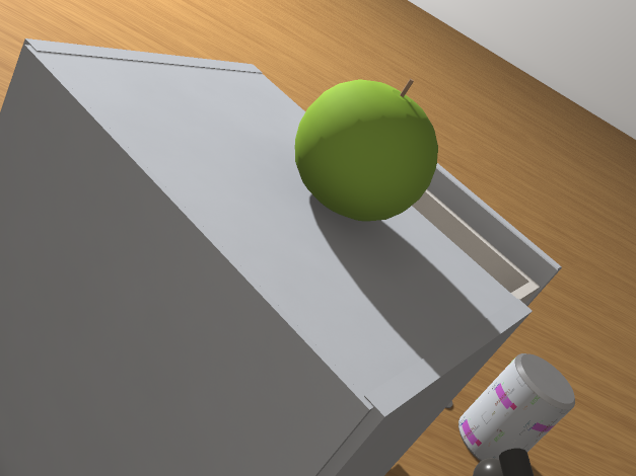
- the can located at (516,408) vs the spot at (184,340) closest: the spot at (184,340)
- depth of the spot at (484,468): 0.68m
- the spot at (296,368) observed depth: 0.29m
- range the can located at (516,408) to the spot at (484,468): 0.07m
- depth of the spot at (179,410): 0.34m
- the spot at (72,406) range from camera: 0.38m
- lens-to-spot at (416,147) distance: 0.36m
